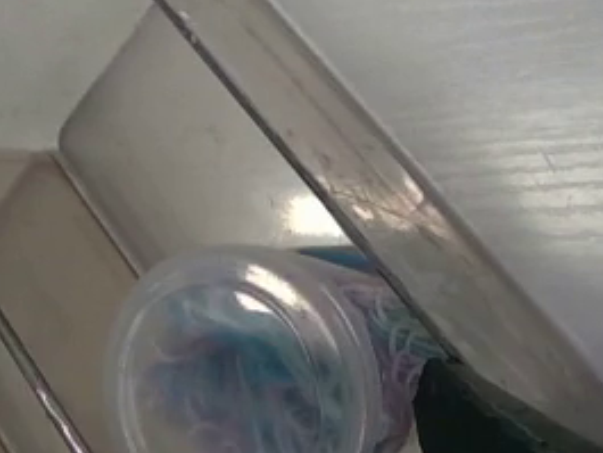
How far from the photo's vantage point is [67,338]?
25.7 centimetres

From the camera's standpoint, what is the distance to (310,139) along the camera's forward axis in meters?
0.219

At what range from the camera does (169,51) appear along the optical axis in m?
0.238

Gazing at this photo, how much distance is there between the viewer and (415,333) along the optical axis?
0.174m

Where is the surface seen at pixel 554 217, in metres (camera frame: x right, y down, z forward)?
(0.052, -0.002, 0.193)

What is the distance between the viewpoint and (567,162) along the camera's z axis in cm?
19.2

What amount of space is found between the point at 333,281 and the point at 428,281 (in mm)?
42

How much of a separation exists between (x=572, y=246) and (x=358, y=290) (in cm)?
5.0

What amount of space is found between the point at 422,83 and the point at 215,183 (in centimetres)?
5.9

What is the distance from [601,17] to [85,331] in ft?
0.511

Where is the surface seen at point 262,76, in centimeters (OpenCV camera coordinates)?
(-1.0, -3.7, 22.5)

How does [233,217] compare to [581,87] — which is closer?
[581,87]

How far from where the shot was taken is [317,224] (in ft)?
0.718

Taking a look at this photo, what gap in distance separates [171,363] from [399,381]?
4.7cm

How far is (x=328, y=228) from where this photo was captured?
0.715ft

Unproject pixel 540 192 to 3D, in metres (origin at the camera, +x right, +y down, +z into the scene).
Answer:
(0.049, -0.007, 0.195)

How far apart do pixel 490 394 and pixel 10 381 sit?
0.186m

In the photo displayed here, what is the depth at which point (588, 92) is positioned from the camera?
19.0 cm

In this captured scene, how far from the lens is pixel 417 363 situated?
0.170 meters

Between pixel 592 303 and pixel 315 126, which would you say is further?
pixel 315 126

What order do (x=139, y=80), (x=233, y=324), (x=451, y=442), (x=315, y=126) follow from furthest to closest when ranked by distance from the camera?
(x=139, y=80), (x=315, y=126), (x=233, y=324), (x=451, y=442)

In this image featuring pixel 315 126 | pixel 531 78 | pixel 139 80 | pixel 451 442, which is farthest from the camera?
pixel 139 80
